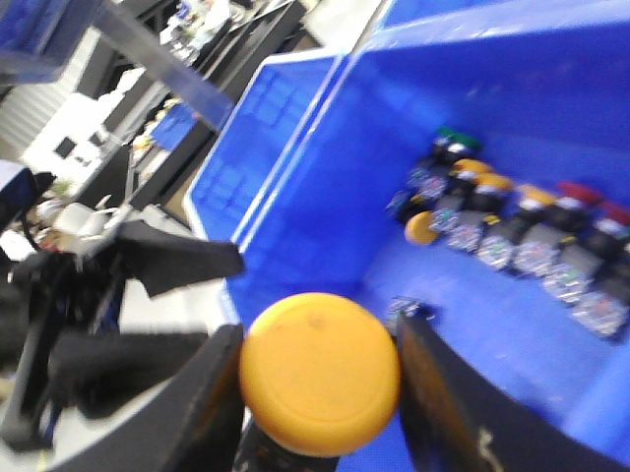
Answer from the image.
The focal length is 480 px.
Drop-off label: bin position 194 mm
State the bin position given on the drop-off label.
The bin position on the label is 194 mm.
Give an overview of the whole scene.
Black gripper fingers are at the left and bottom of the view, close to an object with a round orange top. Beyond it is a blue container holding a row of small dark and silvery parts with coloured tops. Other blue containers and a blurry, light-coloured background can be seen at the upper left.
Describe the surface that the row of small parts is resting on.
The small parts are resting on the smooth blue floor of an open container.
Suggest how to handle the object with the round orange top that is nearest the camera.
Hold it steadily by its dark sides below the orange top, and avoid pressing down on the top.
What distance separates the blue crate at (x=472, y=118) from the camera in centimeters? Answer in JSON.
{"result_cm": 52.1}
